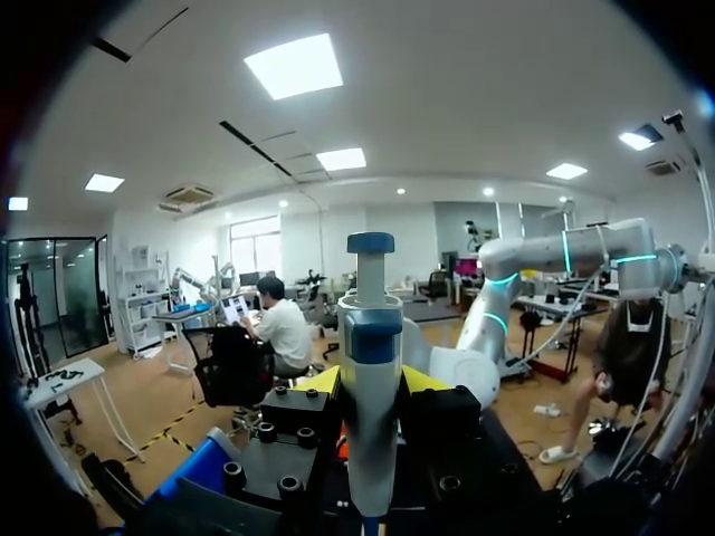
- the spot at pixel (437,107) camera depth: 1.74m
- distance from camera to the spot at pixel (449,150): 2.67m
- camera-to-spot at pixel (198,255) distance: 4.59m
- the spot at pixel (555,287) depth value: 3.11m
